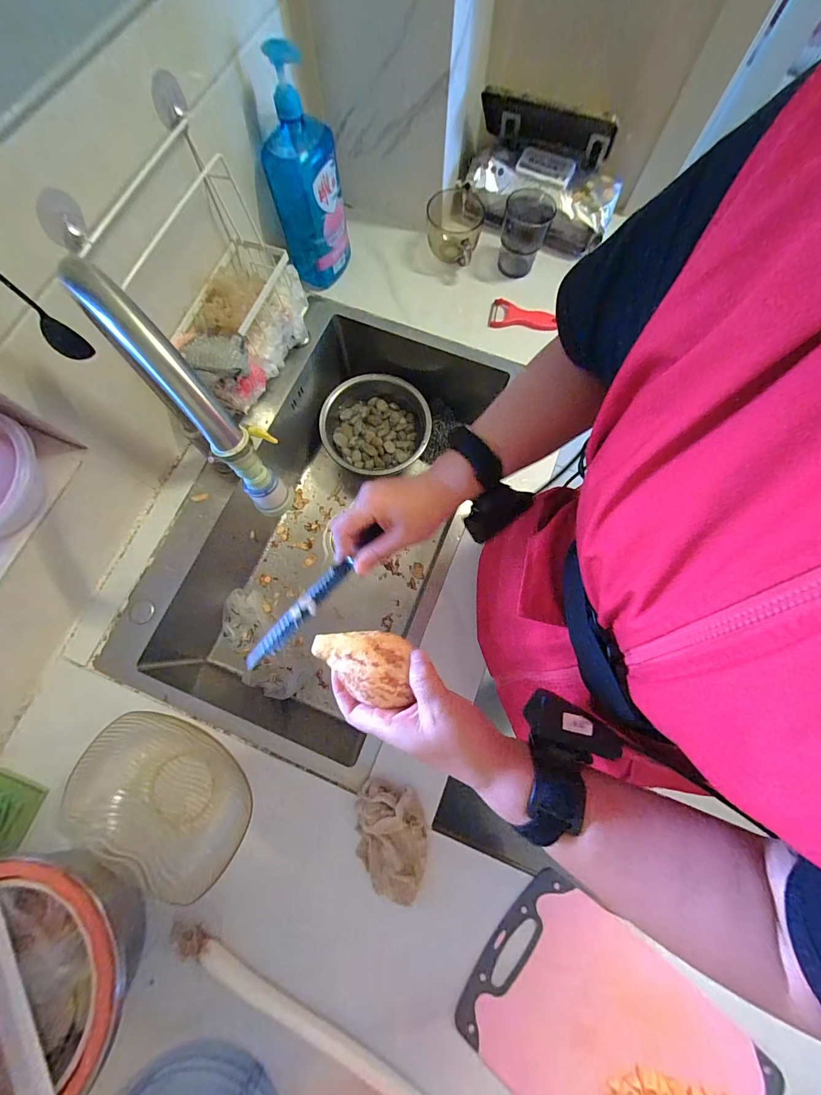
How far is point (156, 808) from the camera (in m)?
0.487
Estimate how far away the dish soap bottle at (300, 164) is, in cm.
63.9
